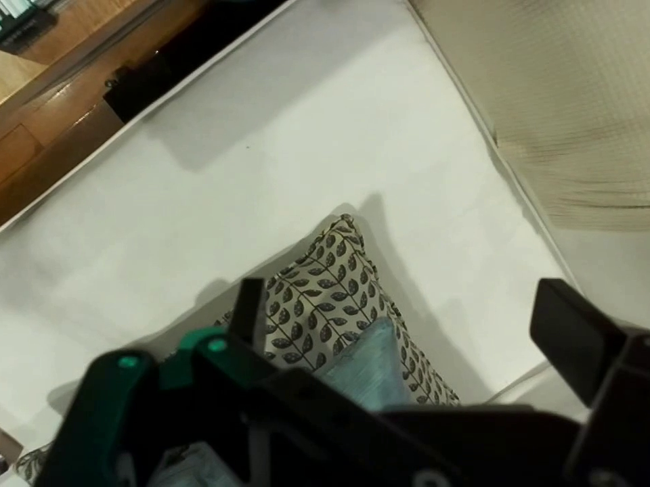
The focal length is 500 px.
Seen from the camera, the spot at pixel (319, 287) lies at a depth of 57cm.
Taking the patterned pillow seen at (320, 305) as the reference, the spot at pixel (71, 145) is farther away by 53cm.
In this image, the depth of the spot at pixel (70, 424) is roughly 9cm.
From where the picture was taken, the spot at pixel (302, 171) is about 63cm away.
From where the picture was taken, the spot at pixel (271, 214) is about 63cm away.
Along the camera's viewing axis, the spot at pixel (580, 331) is 14cm out.
From the look of it, the spot at pixel (364, 26) is 60cm from the camera.
